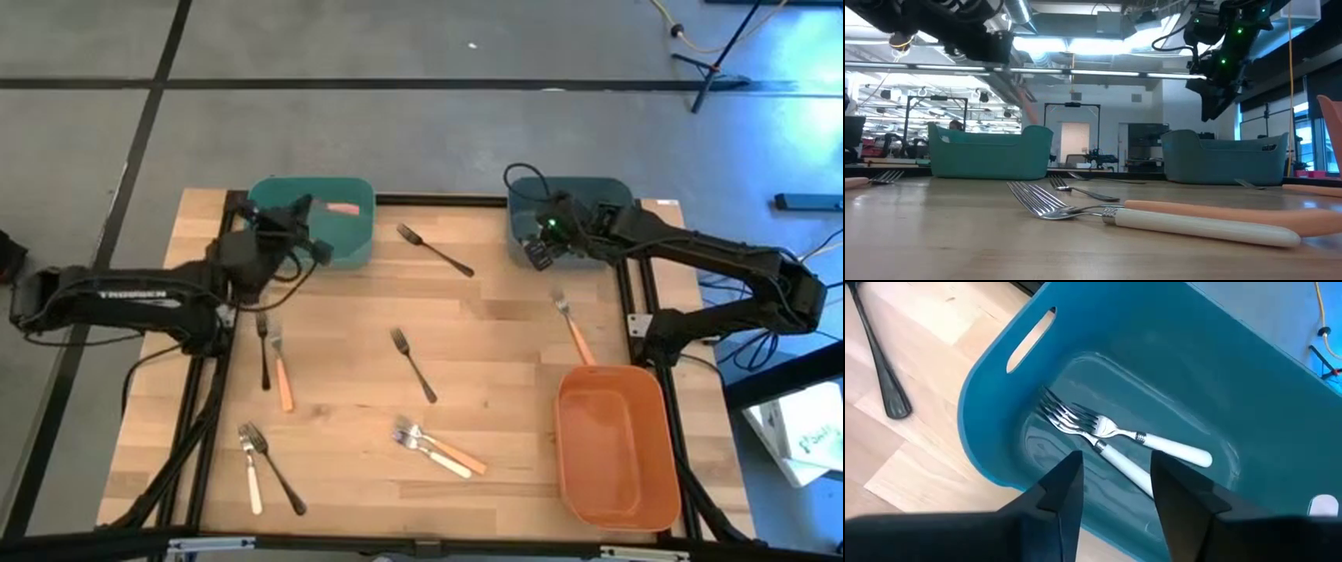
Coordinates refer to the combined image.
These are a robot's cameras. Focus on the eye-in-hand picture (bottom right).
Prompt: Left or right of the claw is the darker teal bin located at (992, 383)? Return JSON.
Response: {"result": "left"}

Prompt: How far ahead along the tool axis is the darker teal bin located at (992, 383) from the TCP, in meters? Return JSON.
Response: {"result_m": 0.062}

